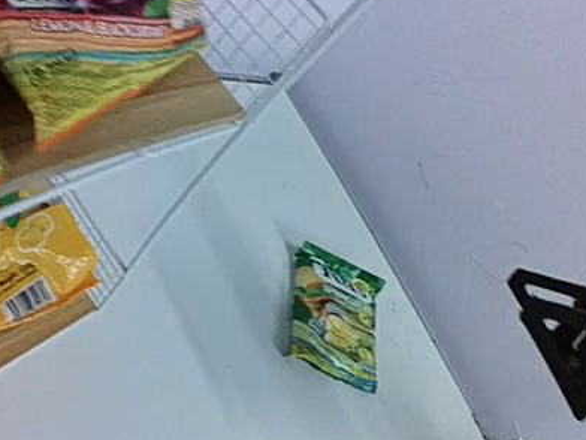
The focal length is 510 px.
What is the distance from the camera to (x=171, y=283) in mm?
495

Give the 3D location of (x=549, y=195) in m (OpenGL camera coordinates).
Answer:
(0.358, 0.037, -0.651)

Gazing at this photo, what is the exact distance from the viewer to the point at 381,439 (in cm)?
56.3

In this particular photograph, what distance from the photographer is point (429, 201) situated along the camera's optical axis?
76.8 cm

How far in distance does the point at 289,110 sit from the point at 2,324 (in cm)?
61.9

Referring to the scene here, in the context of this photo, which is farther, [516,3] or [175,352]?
[516,3]

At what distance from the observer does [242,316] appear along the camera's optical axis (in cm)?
53.3

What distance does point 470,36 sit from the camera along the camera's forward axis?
2.265 feet

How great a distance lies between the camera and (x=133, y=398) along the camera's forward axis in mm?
402

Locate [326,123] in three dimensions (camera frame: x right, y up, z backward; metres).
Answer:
(0.058, 0.166, -0.868)

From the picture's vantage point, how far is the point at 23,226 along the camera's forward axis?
337mm

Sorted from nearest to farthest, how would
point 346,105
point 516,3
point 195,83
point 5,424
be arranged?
point 195,83 < point 5,424 < point 516,3 < point 346,105

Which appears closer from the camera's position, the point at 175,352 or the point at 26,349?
the point at 26,349

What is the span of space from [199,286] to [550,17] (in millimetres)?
584

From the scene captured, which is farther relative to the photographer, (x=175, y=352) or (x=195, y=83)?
(x=175, y=352)

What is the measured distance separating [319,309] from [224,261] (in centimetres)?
12.2

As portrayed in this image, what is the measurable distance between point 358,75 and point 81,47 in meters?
0.701

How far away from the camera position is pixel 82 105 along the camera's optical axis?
0.171 meters

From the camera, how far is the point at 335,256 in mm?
654

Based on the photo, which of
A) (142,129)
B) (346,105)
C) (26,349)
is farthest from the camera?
(346,105)

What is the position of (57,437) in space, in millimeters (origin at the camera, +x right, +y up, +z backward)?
(-182, -166, -339)

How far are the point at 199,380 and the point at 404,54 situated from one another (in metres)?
0.575

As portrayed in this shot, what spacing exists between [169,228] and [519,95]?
0.504 metres
